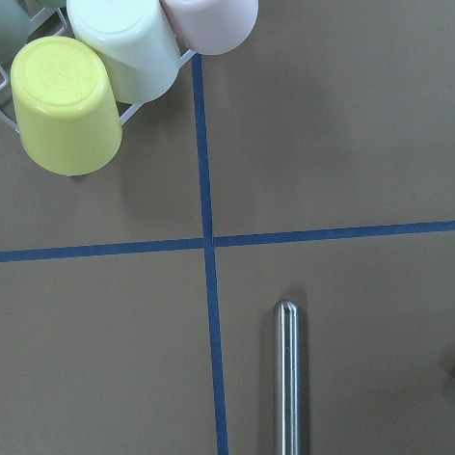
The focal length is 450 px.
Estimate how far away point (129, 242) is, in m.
0.426
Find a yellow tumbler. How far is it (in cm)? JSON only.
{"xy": [63, 95], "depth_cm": 27.7}
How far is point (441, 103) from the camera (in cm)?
45.1
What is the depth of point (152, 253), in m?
0.426
